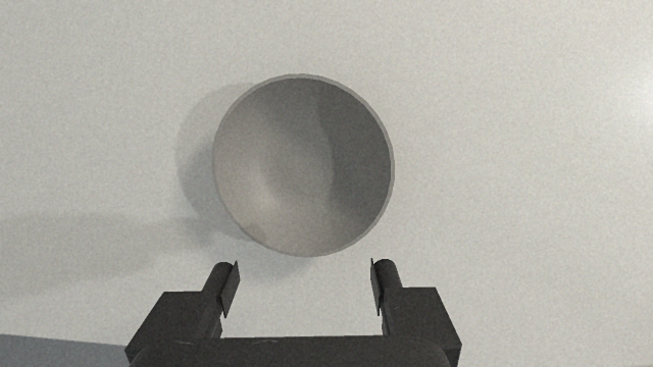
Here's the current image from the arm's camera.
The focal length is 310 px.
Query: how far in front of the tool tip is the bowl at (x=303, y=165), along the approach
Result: 11.6 cm forward.
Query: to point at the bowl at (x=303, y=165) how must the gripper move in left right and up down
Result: 0.8 cm to the left and 2.0 cm up, then it's aligned.
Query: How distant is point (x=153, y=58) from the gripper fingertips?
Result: Point (x=153, y=58) is 23.3 cm away.
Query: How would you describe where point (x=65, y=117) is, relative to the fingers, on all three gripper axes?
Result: 23.7 cm to the left, 5.4 cm up and 15.6 cm forward to reach point (x=65, y=117).
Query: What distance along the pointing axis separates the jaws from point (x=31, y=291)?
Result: 13.4 cm in the pointing direction.
